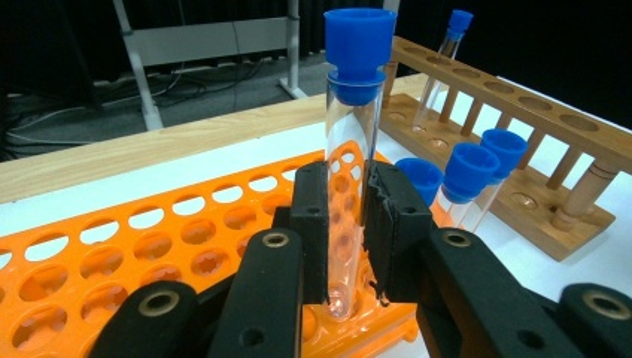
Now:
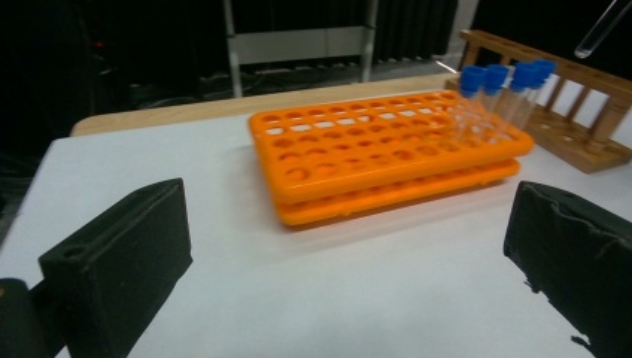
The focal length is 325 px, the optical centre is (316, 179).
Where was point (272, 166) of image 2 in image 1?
out of view
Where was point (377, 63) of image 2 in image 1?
[308, 55]
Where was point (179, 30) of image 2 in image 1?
[55, 28]
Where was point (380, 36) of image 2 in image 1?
[308, 25]
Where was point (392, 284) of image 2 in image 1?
out of view
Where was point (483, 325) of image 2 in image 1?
out of view
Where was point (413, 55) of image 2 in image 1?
hidden
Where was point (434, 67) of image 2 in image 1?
hidden
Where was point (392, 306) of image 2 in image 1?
out of view
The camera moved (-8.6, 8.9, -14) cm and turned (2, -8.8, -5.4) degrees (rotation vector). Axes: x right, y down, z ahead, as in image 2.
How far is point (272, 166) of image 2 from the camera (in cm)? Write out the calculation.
In image 1: out of view, so can't triangulate
Depth ≈ 24.9 cm
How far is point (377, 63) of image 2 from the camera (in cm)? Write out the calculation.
In image 1: (308, 55)
Lens distortion: small
Without the rotation = (308, 55) rotated by (-2, 8.8, 5.4) degrees = (369, 69)
Disparity in x = 369 - 377 = -8 px, too small to triangulate
Depth ≈ 245.8 cm
